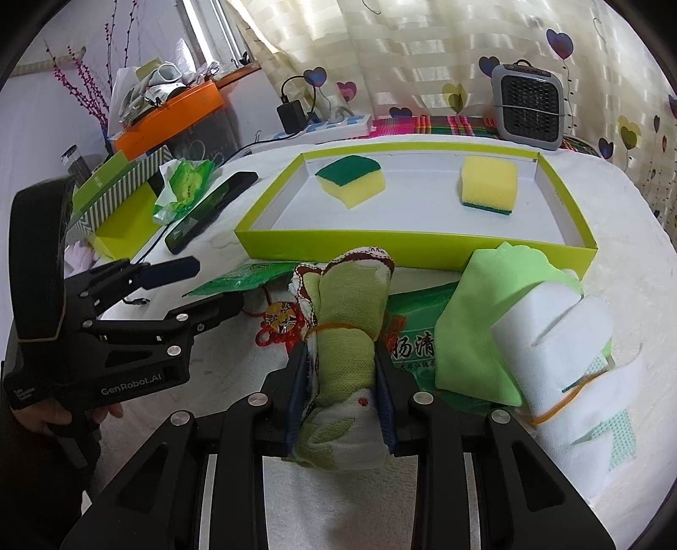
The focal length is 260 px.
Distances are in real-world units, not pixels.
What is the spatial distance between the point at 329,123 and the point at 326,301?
1.497 ft

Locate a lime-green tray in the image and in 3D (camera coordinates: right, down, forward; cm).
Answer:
[406, 245], at (4.4, -2.4, 15.8)

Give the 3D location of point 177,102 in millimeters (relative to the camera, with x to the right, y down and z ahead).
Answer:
(-316, -360, 348)

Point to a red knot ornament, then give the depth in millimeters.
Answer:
[279,324], 171 millimeters

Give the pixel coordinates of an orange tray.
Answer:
(169, 118)

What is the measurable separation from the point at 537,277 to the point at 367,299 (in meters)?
0.09

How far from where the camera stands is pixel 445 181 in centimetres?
23.0

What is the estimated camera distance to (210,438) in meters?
0.06

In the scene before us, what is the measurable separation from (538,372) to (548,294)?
0.122ft

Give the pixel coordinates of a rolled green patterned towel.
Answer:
(346,334)

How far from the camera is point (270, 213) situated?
24.7 cm

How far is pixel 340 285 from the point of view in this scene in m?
0.12

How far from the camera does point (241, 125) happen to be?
56.6 cm

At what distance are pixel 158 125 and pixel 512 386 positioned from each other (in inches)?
24.77

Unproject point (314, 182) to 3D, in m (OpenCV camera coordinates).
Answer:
(-0.027, -0.119, 0.290)

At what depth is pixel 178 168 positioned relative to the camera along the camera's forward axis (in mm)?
385

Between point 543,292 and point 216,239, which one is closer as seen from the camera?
point 543,292

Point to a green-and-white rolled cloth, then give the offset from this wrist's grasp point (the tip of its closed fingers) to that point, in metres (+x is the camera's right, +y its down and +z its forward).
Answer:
[347,359], offset (0.003, -0.006, -0.027)

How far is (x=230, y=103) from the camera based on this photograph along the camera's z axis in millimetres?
511

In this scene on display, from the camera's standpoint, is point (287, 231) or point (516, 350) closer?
point (516, 350)

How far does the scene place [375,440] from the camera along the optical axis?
8.6cm

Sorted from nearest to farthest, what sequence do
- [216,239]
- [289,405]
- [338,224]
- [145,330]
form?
1. [289,405]
2. [145,330]
3. [338,224]
4. [216,239]

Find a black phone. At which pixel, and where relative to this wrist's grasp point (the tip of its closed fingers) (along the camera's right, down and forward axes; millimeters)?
[212, 207], offset (-172, -142, 188)
